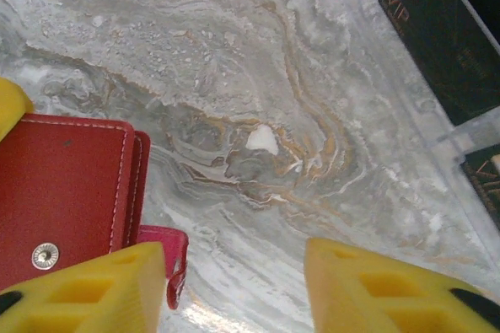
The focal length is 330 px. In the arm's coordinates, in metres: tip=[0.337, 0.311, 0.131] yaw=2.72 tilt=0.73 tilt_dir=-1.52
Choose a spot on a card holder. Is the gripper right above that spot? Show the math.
Card holder: pixel (45, 206)
Spot straight below the gripper: (305, 223)
Error right in the picture: about -0.073 m
Error up in the picture: about 0.014 m
Picture right, in the arm's axes = (cos(yaw), sin(yaw)) = (cos(2.72), sin(2.72)) = (-0.912, 0.409)
Picture up, in the arm's axes = (-sin(yaw), cos(yaw)) = (-0.409, -0.912)
Move = error right * picture right + error up * picture up = -0.073 * (-0.912, 0.409) + 0.014 * (-0.409, -0.912) = (0.061, -0.043) m
New position = tip + move = (0.337, 0.311) + (0.061, -0.043) = (0.398, 0.268) m
Distance to move = sqrt(0.061^2 + (-0.043)^2) = 0.075 m
Lined up (within 0.02 m)? 0.075 >= 0.02, so no
